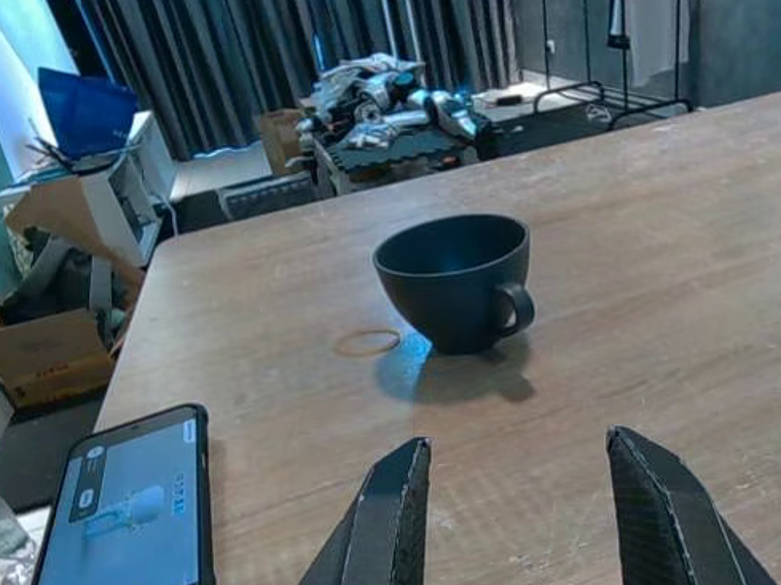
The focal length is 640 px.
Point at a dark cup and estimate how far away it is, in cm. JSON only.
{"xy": [450, 281], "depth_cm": 35.2}
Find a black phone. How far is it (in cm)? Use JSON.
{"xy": [113, 541], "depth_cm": 28.8}
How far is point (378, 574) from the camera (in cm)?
7.4
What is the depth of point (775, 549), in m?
0.246
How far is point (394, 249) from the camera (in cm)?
41.1
